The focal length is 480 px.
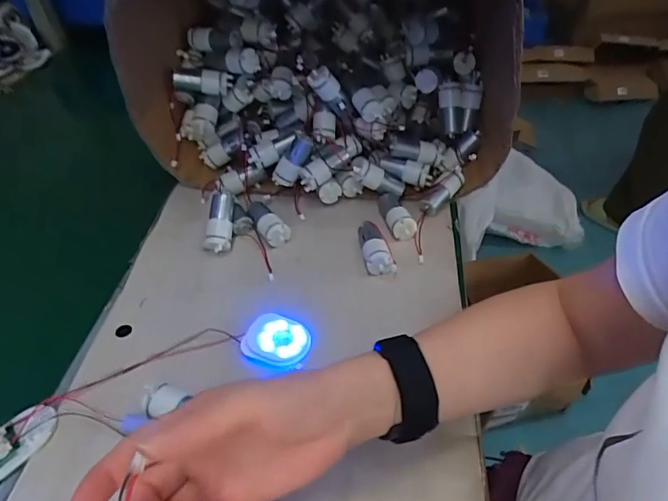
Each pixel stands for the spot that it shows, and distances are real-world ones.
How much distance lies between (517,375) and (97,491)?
25.2 centimetres

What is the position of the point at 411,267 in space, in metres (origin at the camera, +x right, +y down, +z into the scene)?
(0.080, 0.018, 0.495)

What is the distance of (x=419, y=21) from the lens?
56.7 centimetres

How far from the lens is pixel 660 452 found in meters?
0.187

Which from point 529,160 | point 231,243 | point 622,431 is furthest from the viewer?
point 529,160

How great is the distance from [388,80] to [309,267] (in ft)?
0.815

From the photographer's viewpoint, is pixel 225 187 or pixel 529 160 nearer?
pixel 225 187

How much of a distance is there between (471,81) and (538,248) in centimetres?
110.0

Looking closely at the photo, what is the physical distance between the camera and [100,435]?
1.222 ft

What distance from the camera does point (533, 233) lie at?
156.3 centimetres

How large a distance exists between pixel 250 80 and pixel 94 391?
0.366m

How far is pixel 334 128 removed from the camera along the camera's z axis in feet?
1.856

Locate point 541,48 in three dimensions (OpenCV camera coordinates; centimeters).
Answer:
(96.4, -94.2, 217.0)

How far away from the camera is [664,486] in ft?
0.588

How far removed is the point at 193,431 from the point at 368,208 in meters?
0.385

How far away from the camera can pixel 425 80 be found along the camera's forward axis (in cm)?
55.3

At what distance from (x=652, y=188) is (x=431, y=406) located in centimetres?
132.1

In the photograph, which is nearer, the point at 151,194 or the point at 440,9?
the point at 440,9

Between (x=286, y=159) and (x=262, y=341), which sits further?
(x=286, y=159)

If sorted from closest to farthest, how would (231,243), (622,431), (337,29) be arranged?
(622,431) < (231,243) < (337,29)

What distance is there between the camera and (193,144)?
0.605 m

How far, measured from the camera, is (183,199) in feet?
1.922

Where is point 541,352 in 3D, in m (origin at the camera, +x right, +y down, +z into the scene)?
(0.141, 0.069, 0.318)
